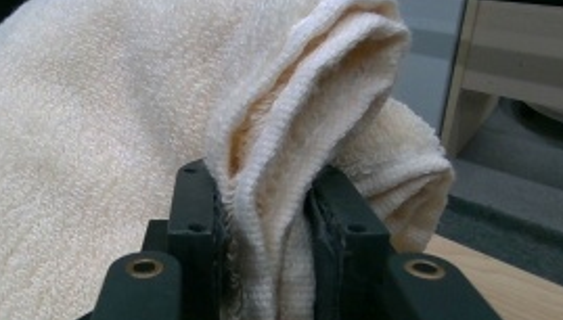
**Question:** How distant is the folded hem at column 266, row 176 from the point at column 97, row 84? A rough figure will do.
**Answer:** roughly 68 mm

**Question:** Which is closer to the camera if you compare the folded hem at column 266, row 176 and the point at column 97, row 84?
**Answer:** The folded hem at column 266, row 176, it seems.

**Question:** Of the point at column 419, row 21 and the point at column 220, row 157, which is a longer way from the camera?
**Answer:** The farther one is the point at column 419, row 21.

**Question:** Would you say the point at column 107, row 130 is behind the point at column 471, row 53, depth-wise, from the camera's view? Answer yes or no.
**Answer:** No

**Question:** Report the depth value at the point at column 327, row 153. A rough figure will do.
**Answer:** Depth: 94 mm.

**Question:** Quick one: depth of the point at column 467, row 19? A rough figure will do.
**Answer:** Roughly 1322 mm from the viewpoint.

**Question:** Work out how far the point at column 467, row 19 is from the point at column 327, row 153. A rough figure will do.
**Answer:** Roughly 1375 mm.

